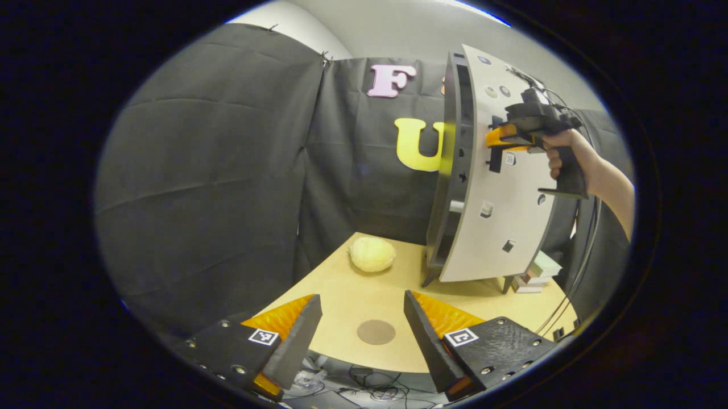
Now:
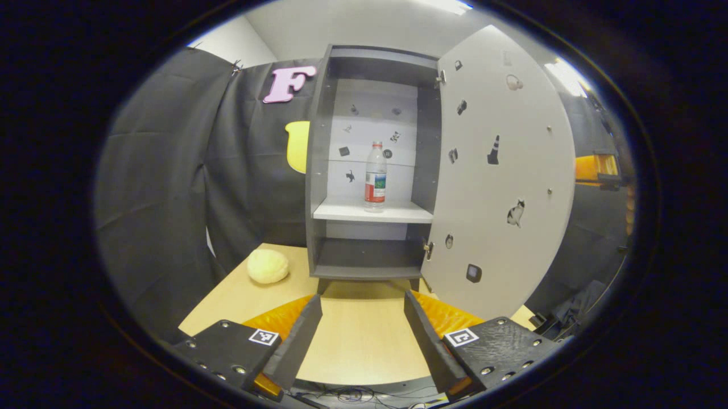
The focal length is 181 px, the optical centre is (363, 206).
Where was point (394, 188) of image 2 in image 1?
hidden
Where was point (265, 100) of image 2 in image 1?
[369, 93]
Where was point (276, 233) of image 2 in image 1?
[375, 223]
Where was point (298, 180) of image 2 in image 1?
[406, 174]
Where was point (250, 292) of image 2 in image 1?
[351, 280]
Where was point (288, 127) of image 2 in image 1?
[397, 122]
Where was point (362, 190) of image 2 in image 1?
hidden
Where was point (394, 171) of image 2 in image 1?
hidden
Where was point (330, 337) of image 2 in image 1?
hidden
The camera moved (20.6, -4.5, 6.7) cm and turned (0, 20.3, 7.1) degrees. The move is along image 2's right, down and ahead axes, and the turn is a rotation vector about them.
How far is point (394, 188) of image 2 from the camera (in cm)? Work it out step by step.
Match in image 1: hidden, so can't triangulate
Depth ≈ 77.2 cm
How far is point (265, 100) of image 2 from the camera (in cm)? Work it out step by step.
Match in image 1: (369, 93)
Lens distortion: too large to triangulate
Depth ≈ 76.9 cm
